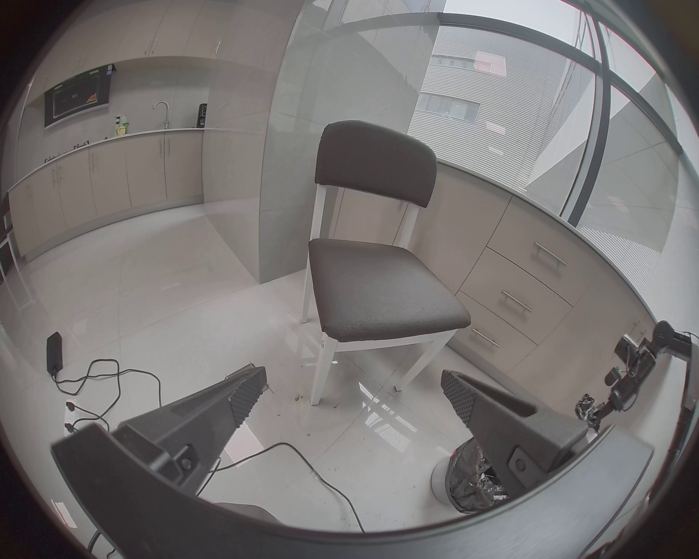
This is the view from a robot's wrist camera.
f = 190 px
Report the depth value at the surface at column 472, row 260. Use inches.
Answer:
27.3
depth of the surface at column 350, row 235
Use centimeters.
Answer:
105.4
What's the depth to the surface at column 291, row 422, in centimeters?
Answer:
49.5
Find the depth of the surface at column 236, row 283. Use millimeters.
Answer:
912
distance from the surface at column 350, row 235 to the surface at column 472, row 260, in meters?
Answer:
0.643
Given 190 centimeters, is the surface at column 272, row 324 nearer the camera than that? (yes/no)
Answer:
yes
